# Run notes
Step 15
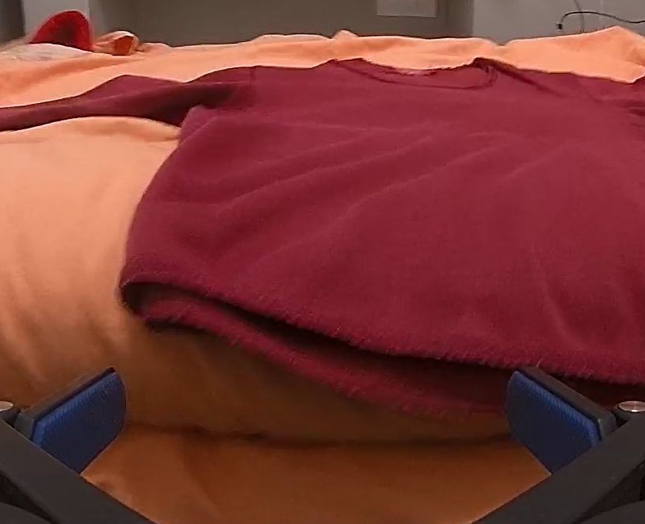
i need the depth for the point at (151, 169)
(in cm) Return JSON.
{"answer_cm": 31.3}
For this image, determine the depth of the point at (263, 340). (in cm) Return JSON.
{"answer_cm": 20.3}
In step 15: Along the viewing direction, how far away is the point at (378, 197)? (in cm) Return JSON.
{"answer_cm": 28.3}
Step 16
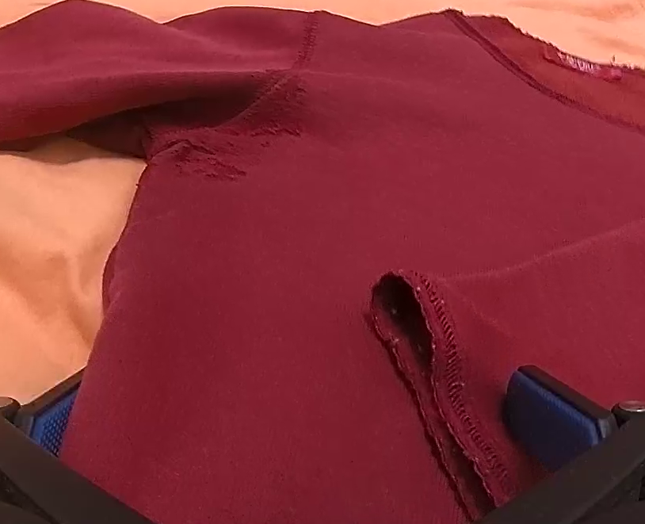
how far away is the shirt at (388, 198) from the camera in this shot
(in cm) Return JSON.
{"answer_cm": 23.3}
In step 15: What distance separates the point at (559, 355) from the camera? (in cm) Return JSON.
{"answer_cm": 22.5}
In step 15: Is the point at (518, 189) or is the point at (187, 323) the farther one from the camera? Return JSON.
{"answer": "point at (518, 189)"}
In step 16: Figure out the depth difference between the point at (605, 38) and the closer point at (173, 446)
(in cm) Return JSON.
{"answer_cm": 25.9}
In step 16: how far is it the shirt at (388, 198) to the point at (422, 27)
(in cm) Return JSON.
{"answer_cm": 17.8}
